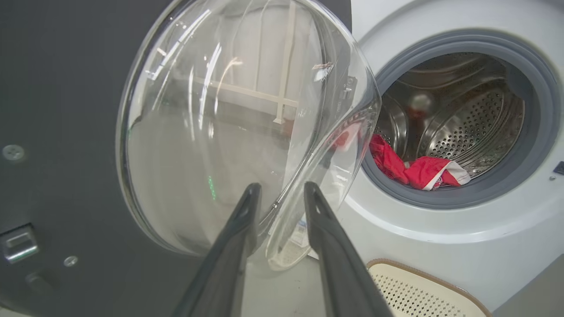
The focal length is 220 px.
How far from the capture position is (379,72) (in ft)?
1.414
